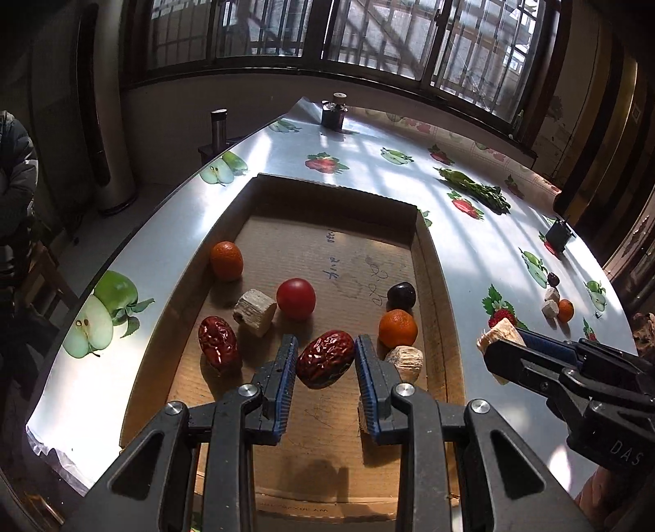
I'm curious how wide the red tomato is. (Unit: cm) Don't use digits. three centimetres
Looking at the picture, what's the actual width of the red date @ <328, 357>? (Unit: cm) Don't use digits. two centimetres
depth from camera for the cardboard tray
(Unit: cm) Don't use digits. twenty-seven centimetres
